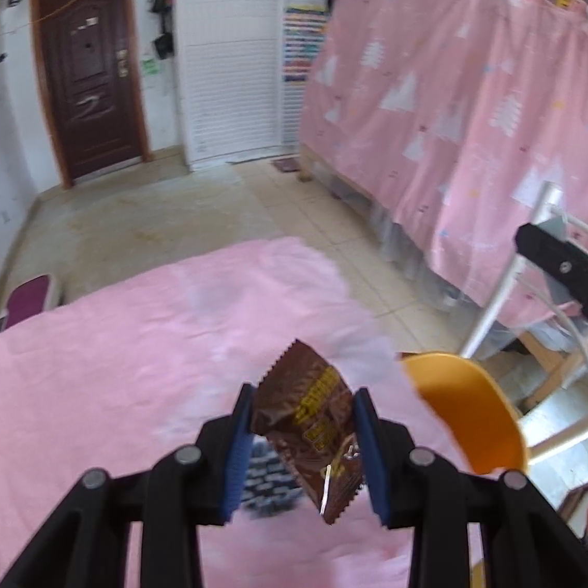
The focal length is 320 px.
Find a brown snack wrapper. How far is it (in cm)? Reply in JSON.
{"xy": [310, 427], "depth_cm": 10.4}
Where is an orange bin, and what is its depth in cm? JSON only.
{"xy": [470, 409], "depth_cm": 40.0}
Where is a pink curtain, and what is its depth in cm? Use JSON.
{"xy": [506, 125], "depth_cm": 80.9}
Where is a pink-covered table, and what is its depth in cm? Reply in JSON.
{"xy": [92, 388], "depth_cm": 21.4}
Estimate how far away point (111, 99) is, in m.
1.84
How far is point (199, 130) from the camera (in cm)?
198.7
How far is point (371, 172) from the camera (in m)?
1.43
